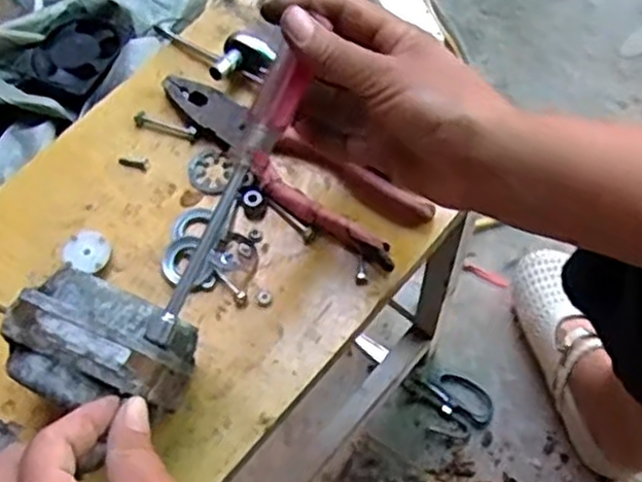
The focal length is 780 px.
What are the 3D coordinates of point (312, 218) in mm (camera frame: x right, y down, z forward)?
(-5, -13, 474)

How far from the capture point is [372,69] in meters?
0.36

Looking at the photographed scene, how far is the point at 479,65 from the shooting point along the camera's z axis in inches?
43.38

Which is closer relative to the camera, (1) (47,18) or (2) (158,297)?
(2) (158,297)

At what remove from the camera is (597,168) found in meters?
0.35

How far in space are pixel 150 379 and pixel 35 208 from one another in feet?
0.58

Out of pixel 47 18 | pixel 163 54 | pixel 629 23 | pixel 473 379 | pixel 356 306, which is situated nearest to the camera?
pixel 356 306

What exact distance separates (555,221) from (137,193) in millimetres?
262

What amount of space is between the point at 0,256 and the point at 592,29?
93.6 cm

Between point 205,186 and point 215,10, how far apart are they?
0.461 ft

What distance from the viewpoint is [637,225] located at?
13.84 inches

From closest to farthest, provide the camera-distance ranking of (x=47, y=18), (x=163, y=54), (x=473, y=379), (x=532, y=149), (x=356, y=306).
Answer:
(x=532, y=149)
(x=356, y=306)
(x=163, y=54)
(x=473, y=379)
(x=47, y=18)

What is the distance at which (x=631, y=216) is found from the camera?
35.0 cm

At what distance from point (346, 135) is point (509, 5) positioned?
2.619ft

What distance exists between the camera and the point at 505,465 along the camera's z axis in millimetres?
823

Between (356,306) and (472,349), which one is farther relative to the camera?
(472,349)

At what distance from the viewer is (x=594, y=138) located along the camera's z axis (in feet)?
1.17

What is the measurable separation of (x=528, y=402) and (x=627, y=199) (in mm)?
553

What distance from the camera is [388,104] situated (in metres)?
0.37

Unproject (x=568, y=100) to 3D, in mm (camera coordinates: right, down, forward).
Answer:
(345, -196, 1079)

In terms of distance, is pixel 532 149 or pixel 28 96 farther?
pixel 28 96

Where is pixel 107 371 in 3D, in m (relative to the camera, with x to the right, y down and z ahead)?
(-0.099, 0.060, 0.362)

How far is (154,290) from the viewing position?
1.519 ft
